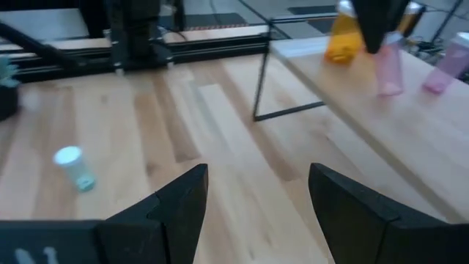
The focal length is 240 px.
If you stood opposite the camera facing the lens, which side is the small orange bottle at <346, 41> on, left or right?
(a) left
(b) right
(a)
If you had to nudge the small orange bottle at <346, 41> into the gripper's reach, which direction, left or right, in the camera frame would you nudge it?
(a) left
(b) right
(a)
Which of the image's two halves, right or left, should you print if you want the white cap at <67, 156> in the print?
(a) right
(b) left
(b)
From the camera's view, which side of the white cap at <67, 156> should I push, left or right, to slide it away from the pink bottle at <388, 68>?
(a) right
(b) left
(a)
